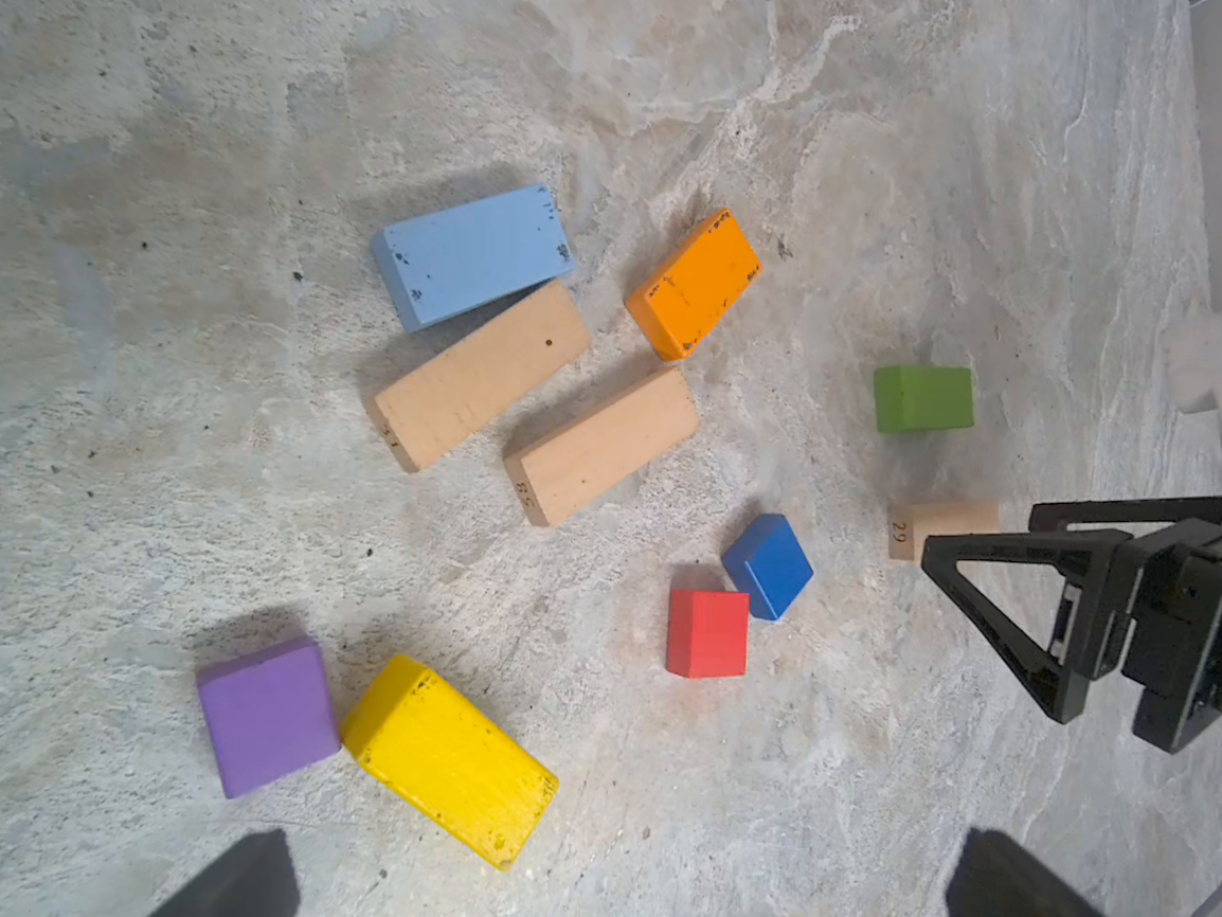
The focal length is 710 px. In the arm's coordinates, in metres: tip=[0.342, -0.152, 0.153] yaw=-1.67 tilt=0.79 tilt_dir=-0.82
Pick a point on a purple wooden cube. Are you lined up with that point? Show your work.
Purple wooden cube: pixel (268, 708)
Where the gripper would land if lowered straight down: (358, 694)
Gap right in the picture ≈ -0.024 m
Gap up in the picture ≈ 0.000 m
Picture right, in the arm's axes = (cos(yaw), sin(yaw)) = (cos(-1.67), sin(-1.67)) = (-0.099, -0.995)
Picture up, in the arm's axes = (-sin(yaw), cos(yaw)) = (0.995, -0.099)
Move = gap right * picture right + gap up * picture up = -0.024 * (-0.099, -0.995) + 0.000 * (0.995, -0.099) = (0.002, 0.024) m
Target = tip + move = (0.342, -0.152) + (0.002, 0.024) = (0.344, -0.128) m
Distance to move = sqrt(0.002^2 + 0.024^2) = 0.024 m
Lined up (within 0.02 m)? 0.024 >= 0.02, so no
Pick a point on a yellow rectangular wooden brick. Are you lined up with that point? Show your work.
Yellow rectangular wooden brick: pixel (423, 740)
Where the gripper would land if lowered straight down: (358, 694)
Gap right in the picture ≈ 0.013 m
Gap up in the picture ≈ -0.011 m
Picture right, in the arm's axes = (cos(yaw), sin(yaw)) = (cos(-1.67), sin(-1.67)) = (-0.099, -0.995)
Picture up, in the arm's axes = (-sin(yaw), cos(yaw)) = (0.995, -0.099)
Move = gap right * picture right + gap up * picture up = 0.013 * (-0.099, -0.995) + (-0.011) * (0.995, -0.099) = (-0.012, -0.012) m
Target = tip + move = (0.342, -0.152) + (-0.012, -0.012) = (0.330, -0.164) m
Distance to move = sqrt((-0.012)^2 + (-0.012)^2) = 0.017 m
Lined up (within 0.02 m)? 0.017 < 0.02, so yes
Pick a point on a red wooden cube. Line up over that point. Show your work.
Red wooden cube: pixel (705, 616)
Where the gripper would land if lowered straight down: (358, 694)
Gap right in the picture ≈ 0.126 m
Gap up in the picture ≈ 0.013 m
Picture right, in the arm's axes = (cos(yaw), sin(yaw)) = (cos(-1.67), sin(-1.67)) = (-0.099, -0.995)
Picture up, in the arm's axes = (-sin(yaw), cos(yaw)) = (0.995, -0.099)
Move = gap right * picture right + gap up * picture up = 0.126 * (-0.099, -0.995) + 0.013 * (0.995, -0.099) = (0.000, -0.127) m
Target = tip + move = (0.342, -0.152) + (0.000, -0.127) = (0.342, -0.279) m
Distance to move = sqrt(0.000^2 + (-0.127)^2) = 0.127 m
Lined up already (within 0.02 m)? 0.127 >= 0.02, so no
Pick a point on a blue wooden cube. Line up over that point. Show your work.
Blue wooden cube: pixel (769, 568)
Where the gripper would land if lowered straight down: (358, 694)
Gap right in the picture ≈ 0.159 m
Gap up in the picture ≈ 0.028 m
Picture right, in the arm's axes = (cos(yaw), sin(yaw)) = (cos(-1.67), sin(-1.67)) = (-0.099, -0.995)
Picture up, in the arm's axes = (-sin(yaw), cos(yaw)) = (0.995, -0.099)
Move = gap right * picture right + gap up * picture up = 0.159 * (-0.099, -0.995) + 0.028 * (0.995, -0.099) = (0.012, -0.161) m
Target = tip + move = (0.342, -0.152) + (0.012, -0.161) = (0.354, -0.313) m
Distance to move = sqrt(0.012^2 + (-0.161)^2) = 0.161 m
Lined up already (within 0.02 m)? 0.161 >= 0.02, so no
